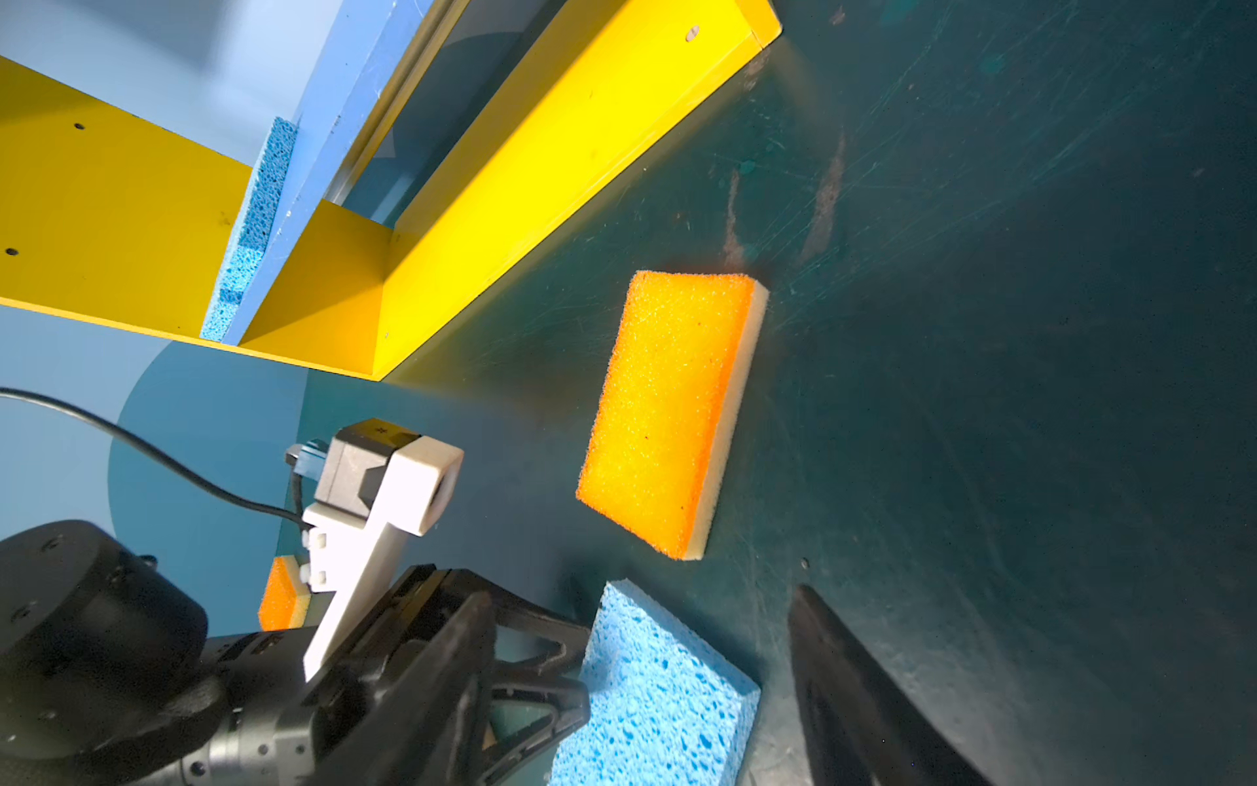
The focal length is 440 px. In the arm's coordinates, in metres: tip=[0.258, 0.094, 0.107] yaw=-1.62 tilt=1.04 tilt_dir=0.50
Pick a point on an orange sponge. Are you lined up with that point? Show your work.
Orange sponge: at (691, 320)
Going straight down, the gripper lands at: (807, 580)
Error right in the picture ~ -0.030 m
Error up in the picture ~ 0.103 m
Picture right, in the arm's axes = (cos(yaw), sin(yaw)) = (cos(-1.62), sin(-1.62)) = (-0.049, -0.999)
Picture up, in the arm's axes = (-sin(yaw), cos(yaw)) = (0.999, -0.049)
Move = error right * picture right + error up * picture up = -0.030 * (-0.049, -0.999) + 0.103 * (0.999, -0.049) = (0.104, 0.025) m
New position = tip + move = (0.258, 0.094) + (0.104, 0.025) = (0.362, 0.119) m
Distance to move = sqrt(0.104**2 + 0.025**2) = 0.107 m
Lined up (within 0.02 m)? 0.107 >= 0.02, so no
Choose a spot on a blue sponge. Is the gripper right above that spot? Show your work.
Blue sponge: at (674, 705)
Going straight down, the gripper lands at: (807, 580)
Error right in the picture ~ -0.056 m
Error up in the picture ~ -0.045 m
Picture right, in the arm's axes = (cos(yaw), sin(yaw)) = (cos(-1.62), sin(-1.62)) = (-0.049, -0.999)
Picture up, in the arm's axes = (-sin(yaw), cos(yaw)) = (0.999, -0.049)
Move = error right * picture right + error up * picture up = -0.056 * (-0.049, -0.999) + (-0.045) * (0.999, -0.049) = (-0.042, 0.058) m
New position = tip + move = (0.258, 0.094) + (-0.042, 0.058) = (0.216, 0.152) m
Distance to move = sqrt((-0.042)**2 + 0.058**2) = 0.072 m
Lined up (within 0.02 m)? 0.072 >= 0.02, so no
